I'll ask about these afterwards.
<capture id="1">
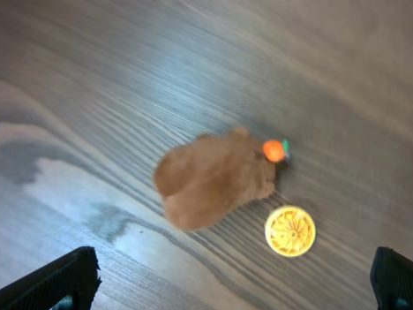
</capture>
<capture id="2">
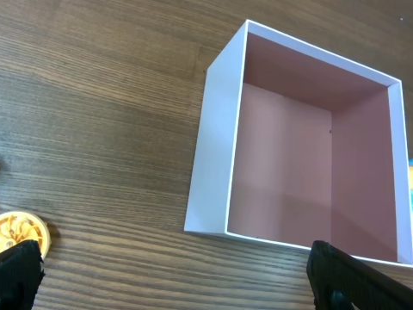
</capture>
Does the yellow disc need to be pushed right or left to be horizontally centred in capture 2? right
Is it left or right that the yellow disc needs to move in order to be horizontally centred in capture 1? left
